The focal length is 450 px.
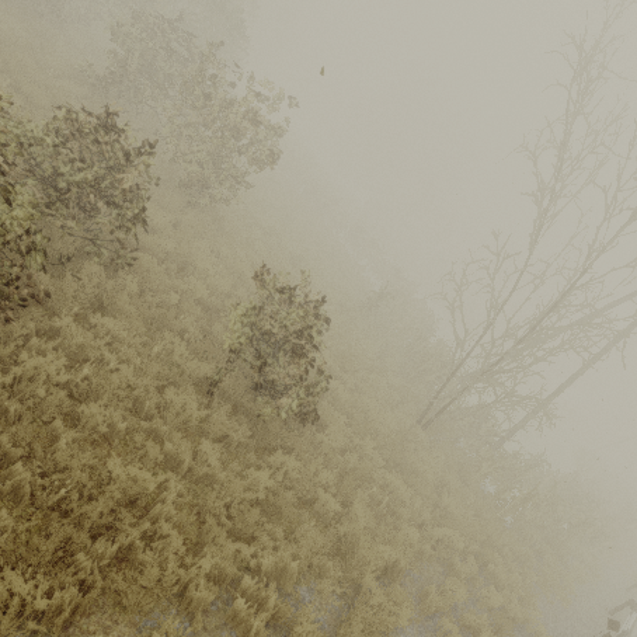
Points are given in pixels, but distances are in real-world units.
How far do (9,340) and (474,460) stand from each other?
43.1ft

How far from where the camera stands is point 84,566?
419 cm

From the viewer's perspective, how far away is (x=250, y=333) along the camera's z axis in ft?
24.7

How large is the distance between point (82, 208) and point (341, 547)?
21.9 feet

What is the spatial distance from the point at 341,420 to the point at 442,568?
149 inches

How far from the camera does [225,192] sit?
58.6 feet

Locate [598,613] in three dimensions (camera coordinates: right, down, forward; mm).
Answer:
(8854, 9326, 12588)

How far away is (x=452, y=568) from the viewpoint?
8.59m

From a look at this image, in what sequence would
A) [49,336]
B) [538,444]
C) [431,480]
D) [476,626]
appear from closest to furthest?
[49,336] < [476,626] < [431,480] < [538,444]

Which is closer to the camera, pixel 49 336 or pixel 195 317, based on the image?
pixel 49 336

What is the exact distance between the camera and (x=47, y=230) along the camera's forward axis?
7.66 m

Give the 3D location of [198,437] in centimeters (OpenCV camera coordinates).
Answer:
(-186, 189, 701)

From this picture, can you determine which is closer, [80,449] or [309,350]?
[80,449]

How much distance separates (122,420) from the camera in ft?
19.6

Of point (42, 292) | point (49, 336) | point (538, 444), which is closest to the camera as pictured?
point (42, 292)

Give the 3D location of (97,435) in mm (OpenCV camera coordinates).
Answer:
(-2661, 1449, 5525)

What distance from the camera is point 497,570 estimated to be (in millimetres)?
9412

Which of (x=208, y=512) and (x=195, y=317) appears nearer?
(x=208, y=512)

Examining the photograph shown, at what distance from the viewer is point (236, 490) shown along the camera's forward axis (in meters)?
6.07

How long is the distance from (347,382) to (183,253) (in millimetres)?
5376

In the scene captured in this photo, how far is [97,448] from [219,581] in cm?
223
